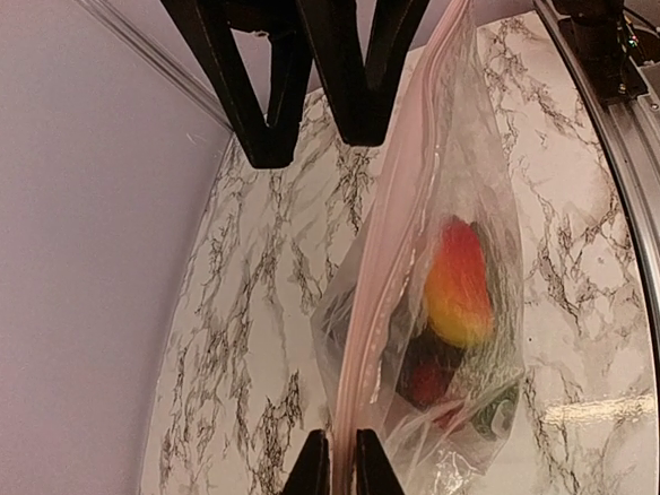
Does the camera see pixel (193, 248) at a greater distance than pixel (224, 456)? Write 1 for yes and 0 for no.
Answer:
1
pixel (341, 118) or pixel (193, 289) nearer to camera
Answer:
pixel (341, 118)
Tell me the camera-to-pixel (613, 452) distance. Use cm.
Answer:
21.9 centimetres
